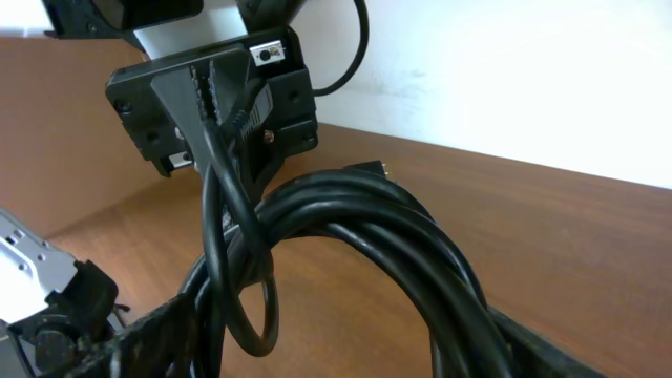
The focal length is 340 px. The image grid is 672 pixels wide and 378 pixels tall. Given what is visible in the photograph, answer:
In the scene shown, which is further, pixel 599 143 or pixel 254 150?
pixel 599 143

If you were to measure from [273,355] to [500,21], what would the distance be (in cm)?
68.0

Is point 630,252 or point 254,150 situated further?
point 630,252

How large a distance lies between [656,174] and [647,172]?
0.040ft

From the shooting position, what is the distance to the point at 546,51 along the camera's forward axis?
599 millimetres

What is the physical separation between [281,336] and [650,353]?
418 mm

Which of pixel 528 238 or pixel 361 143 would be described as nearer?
pixel 528 238

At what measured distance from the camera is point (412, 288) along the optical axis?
0.086m

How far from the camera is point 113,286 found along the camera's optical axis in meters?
0.403

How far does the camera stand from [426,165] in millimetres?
779

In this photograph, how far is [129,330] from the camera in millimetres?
69

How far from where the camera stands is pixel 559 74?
0.601 m

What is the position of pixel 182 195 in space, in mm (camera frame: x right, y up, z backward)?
(-382, -18, -861)

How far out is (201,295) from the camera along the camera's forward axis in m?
0.094

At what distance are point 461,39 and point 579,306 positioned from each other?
530mm

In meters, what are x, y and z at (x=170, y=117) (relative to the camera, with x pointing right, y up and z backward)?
(-0.071, 0.031, -0.148)

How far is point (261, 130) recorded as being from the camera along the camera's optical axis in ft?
0.619
